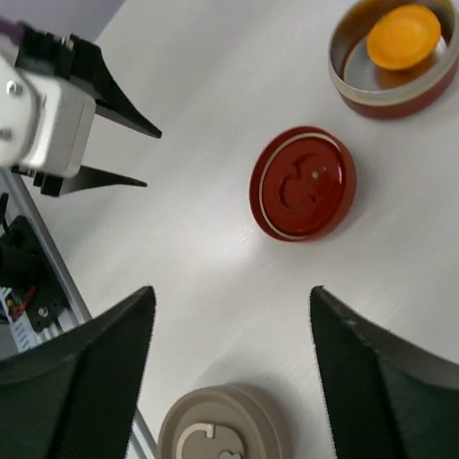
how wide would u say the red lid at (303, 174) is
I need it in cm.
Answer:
roughly 11.2 cm
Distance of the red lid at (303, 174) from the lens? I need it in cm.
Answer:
roughly 39.2 cm
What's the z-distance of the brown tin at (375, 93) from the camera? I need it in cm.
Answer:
roughly 34.3 cm
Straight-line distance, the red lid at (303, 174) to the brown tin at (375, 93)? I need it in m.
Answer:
roughly 0.099 m
